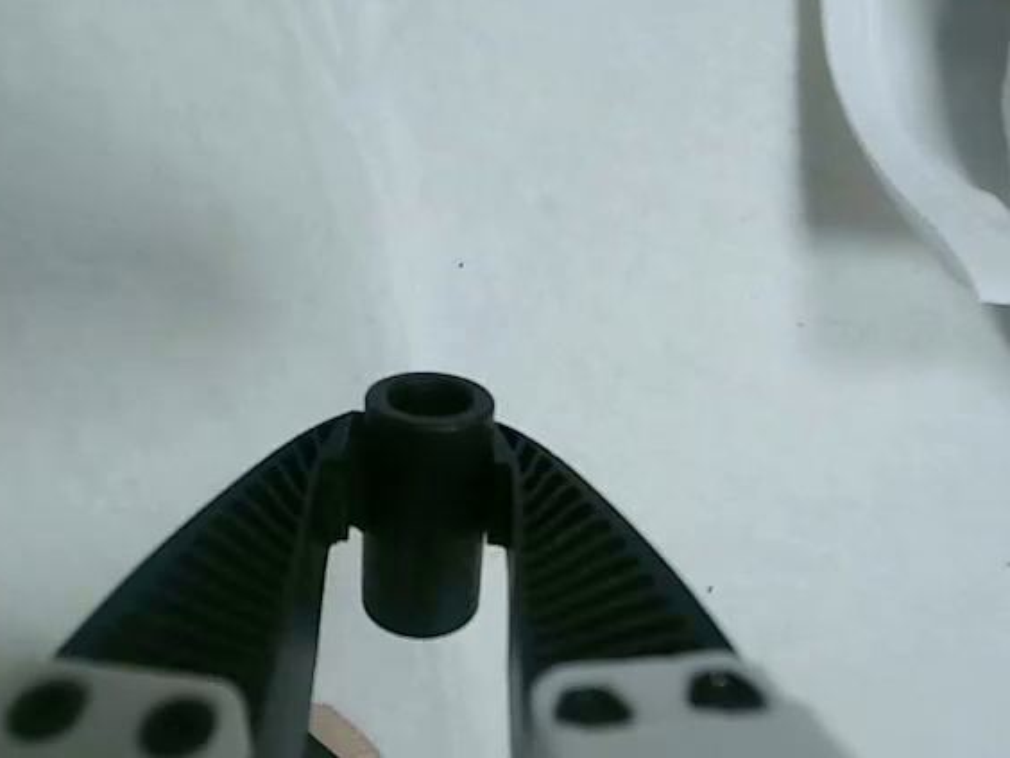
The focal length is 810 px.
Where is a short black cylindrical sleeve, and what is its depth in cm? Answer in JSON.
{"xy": [423, 529], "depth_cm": 12.8}
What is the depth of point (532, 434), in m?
0.21
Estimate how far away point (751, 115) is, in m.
0.20
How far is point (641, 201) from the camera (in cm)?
19.9
